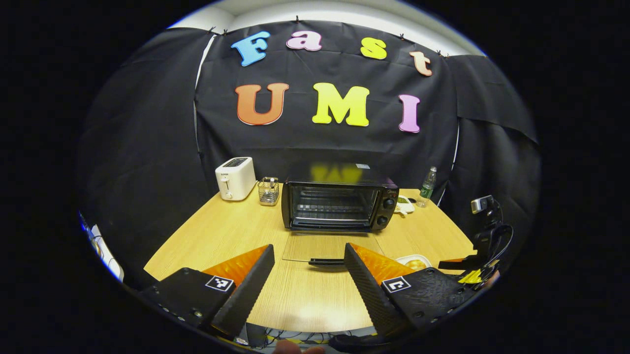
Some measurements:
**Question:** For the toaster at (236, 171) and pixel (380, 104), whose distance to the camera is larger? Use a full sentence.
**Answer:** Between the toaster at (236, 171) and pixel (380, 104), the more distant from the lens is pixel (380, 104).

